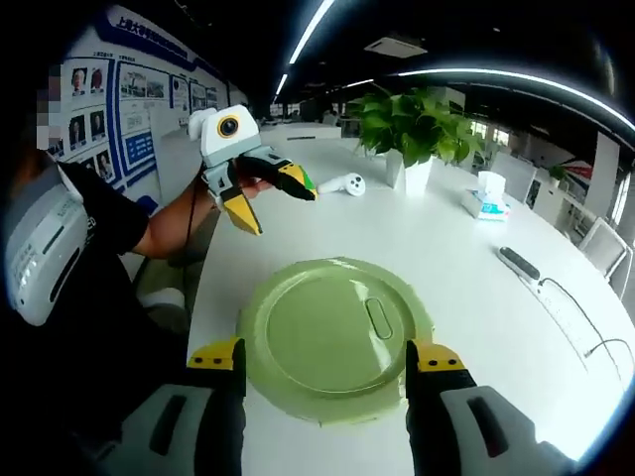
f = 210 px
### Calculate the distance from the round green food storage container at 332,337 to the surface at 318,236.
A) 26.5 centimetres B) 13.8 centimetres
A) 26.5 centimetres

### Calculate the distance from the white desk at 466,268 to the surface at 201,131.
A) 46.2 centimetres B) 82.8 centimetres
A) 46.2 centimetres

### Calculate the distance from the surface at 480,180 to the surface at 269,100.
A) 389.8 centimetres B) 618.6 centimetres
B) 618.6 centimetres

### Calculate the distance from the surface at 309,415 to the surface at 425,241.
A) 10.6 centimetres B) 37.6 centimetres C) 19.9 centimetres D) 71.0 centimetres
B) 37.6 centimetres

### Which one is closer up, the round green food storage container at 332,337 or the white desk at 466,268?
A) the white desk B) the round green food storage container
B) the round green food storage container

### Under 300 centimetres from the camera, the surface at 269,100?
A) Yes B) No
B) No

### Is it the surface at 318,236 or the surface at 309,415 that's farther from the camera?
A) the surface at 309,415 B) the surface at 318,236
B) the surface at 318,236

